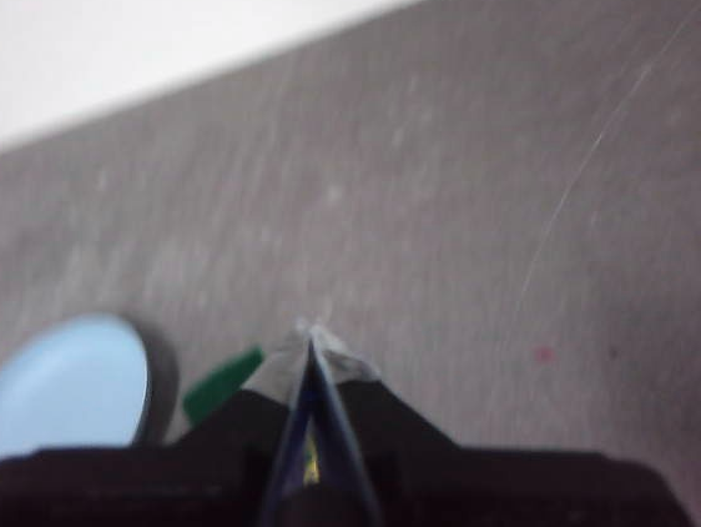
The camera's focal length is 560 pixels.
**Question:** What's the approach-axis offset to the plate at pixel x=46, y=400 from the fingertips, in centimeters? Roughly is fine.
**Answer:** 29 cm

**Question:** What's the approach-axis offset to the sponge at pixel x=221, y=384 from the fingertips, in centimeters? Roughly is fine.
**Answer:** 21 cm

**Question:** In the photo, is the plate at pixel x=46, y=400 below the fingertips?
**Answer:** Yes

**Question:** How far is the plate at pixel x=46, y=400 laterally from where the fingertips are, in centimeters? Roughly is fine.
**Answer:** Left by 23 cm

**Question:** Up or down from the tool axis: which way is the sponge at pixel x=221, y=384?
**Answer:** Down

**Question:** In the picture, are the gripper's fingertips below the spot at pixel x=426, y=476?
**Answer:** No

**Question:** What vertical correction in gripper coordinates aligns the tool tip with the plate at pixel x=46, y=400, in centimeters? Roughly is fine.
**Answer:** Down by 24 cm

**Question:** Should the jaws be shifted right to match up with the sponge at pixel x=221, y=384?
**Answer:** No

